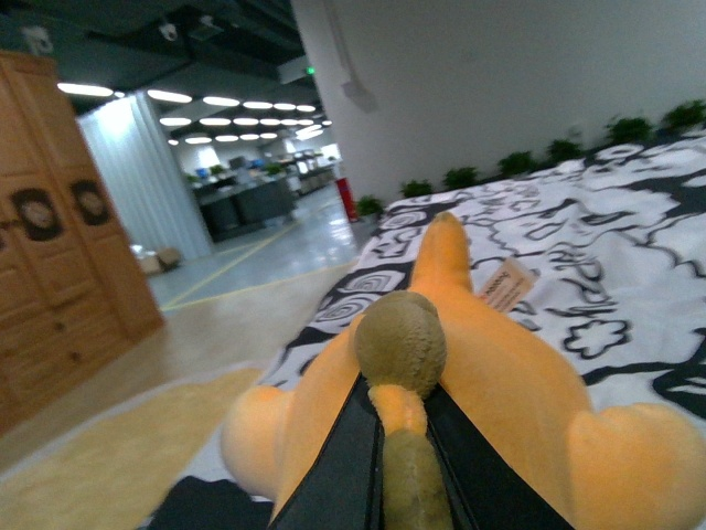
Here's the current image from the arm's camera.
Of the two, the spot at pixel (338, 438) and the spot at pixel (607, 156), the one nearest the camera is the spot at pixel (338, 438).
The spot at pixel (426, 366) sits 0.085 metres from the camera.
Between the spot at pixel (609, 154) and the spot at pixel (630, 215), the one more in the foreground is the spot at pixel (630, 215).
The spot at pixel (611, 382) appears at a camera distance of 0.360 metres.
